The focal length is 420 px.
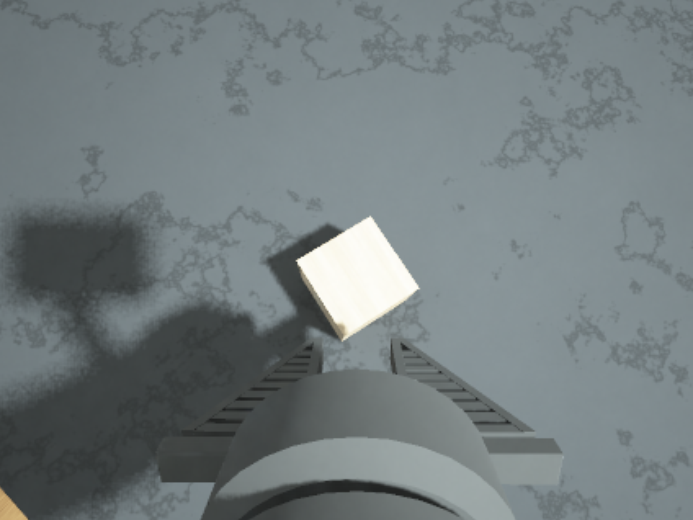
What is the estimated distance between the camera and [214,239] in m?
0.23

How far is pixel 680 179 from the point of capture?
0.25 m

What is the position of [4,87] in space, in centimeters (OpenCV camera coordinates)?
(-19.7, -9.9, 24.6)

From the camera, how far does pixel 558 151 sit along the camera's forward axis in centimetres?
25.0

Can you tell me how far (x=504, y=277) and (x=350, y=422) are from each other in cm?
18.6

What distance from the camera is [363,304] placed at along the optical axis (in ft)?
0.60

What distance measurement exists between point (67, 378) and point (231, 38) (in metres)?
0.21

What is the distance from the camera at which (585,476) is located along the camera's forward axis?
20.6cm

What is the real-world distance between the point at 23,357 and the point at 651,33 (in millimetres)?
412

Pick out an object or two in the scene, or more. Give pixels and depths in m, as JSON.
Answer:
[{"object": "cube", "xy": [357, 278], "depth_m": 0.186}]

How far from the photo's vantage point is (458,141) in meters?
0.25

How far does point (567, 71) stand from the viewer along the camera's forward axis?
0.26 meters

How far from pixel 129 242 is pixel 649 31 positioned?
13.52 inches

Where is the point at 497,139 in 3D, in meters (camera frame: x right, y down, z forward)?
(0.090, -0.071, 0.251)

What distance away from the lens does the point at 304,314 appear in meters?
0.22
